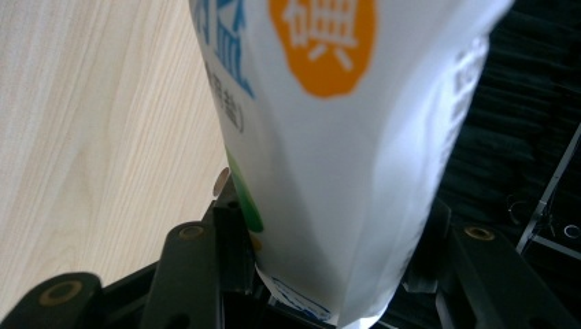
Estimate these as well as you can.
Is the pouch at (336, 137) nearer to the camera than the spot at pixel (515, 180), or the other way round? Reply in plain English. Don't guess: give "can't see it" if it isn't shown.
The pouch at (336, 137) is the nearer one.
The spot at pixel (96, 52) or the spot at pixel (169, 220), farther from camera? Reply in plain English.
The spot at pixel (169, 220) is deeper.
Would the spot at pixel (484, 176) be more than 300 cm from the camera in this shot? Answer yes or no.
no
